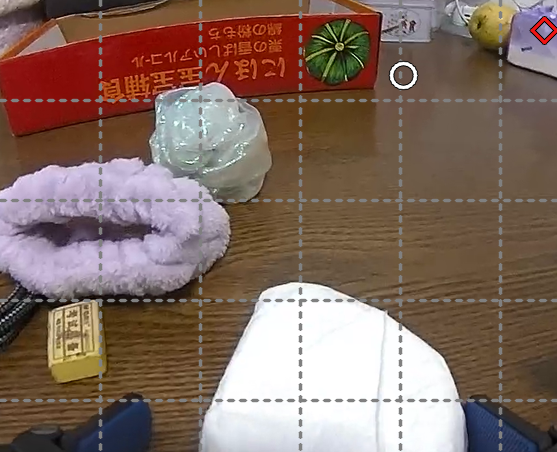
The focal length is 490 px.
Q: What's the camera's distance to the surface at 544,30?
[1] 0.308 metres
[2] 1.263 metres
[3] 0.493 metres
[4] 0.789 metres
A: 3
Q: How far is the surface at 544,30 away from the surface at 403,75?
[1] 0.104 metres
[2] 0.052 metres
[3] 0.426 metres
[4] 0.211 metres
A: 4
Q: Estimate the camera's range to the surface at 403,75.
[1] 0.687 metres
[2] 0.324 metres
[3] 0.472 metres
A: 3
